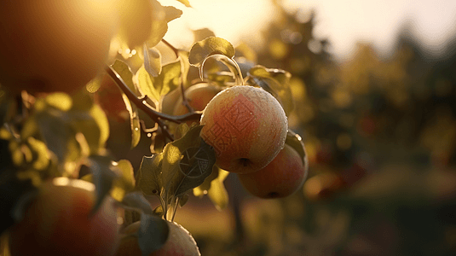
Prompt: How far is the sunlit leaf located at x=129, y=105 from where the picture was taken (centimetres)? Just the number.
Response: 46

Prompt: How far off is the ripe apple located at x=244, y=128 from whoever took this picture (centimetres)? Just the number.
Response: 45

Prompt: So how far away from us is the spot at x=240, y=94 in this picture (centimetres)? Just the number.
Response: 46

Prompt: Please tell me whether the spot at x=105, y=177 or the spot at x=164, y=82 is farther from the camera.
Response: spot at x=164, y=82

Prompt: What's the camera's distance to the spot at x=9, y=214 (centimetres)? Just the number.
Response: 33

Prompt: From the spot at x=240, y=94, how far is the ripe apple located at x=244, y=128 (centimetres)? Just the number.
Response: 3

